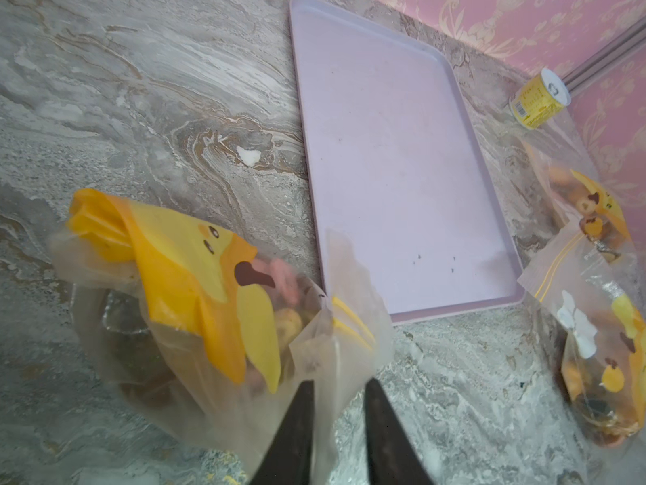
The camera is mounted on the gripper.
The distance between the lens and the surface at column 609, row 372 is 25.9cm.
